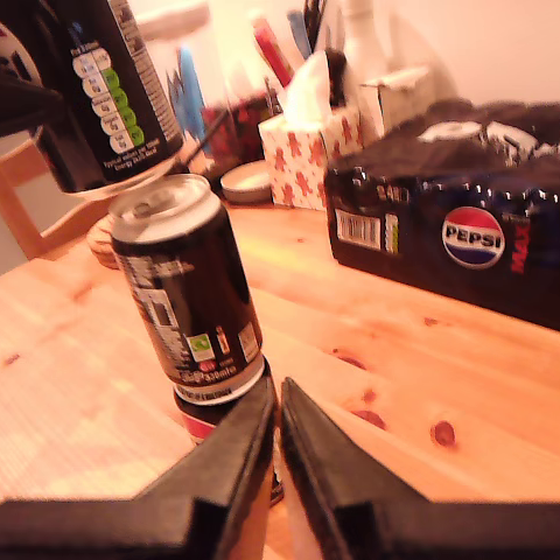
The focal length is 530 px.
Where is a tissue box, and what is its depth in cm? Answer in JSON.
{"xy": [300, 152], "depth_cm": 72.3}
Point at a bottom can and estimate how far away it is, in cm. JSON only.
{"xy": [202, 419], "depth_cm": 31.5}
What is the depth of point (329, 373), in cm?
46.7
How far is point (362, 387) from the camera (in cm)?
44.4
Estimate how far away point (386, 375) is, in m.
0.451
